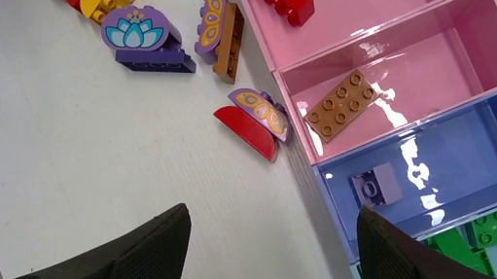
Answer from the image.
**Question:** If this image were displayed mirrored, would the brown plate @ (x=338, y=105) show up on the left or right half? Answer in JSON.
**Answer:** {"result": "left"}

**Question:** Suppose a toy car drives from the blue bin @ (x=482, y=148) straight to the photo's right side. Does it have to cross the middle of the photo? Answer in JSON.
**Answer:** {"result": "no"}

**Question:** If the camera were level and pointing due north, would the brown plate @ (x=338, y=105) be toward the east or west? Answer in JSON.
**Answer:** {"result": "east"}

